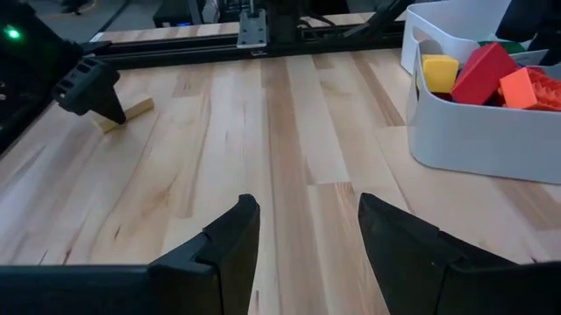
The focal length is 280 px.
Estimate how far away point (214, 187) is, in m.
0.29
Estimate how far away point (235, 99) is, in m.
0.40
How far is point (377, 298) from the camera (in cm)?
20.3
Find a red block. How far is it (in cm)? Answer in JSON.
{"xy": [489, 65], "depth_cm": 24.4}
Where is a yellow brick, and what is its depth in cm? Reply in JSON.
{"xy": [441, 66], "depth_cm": 28.2}
